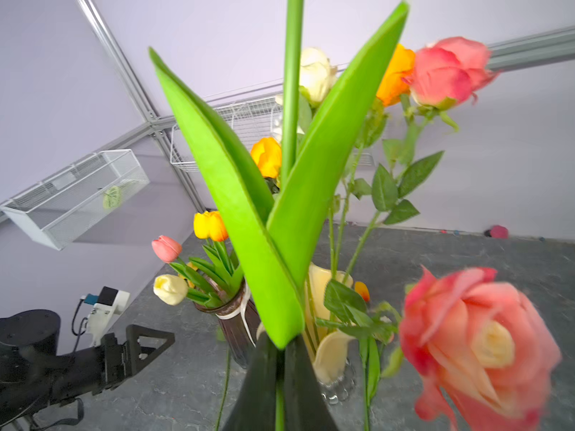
(1) Depth of the surface at (109, 167) from the viewer (centimetres)? Leave out the unit.
Solution: 70.6
(2) Give me the depth of the surface at (88, 249). Use centimetres. Leave out the unit.
Solution: 69.1
(3) Estimate the true distance between the surface at (109, 167) and the surface at (18, 189). Use centimetres. Leave out the unit.
Solution: 20.4
(4) Give me the range from the camera to the surface at (67, 153). Use centimetres. Leave out the unit.
Solution: 63.6
(5) What's the 3D distance the surface at (88, 249) to the surface at (267, 374) (centimetres)? Leave out the unit.
Solution: 85.4
(6) How far would I have to move to get from the surface at (42, 112) to the surface at (67, 153) in a straight line (centimetres)? Leave out the unit.
Solution: 10.2
(7) From the viewpoint of this shot, is the surface at (18, 189) under 100 centimeters away? Return a boolean.
Solution: True
(8) I'd like the distance from the camera to the surface at (34, 56). Use centimetres. Leave out the unit.
Solution: 56.4
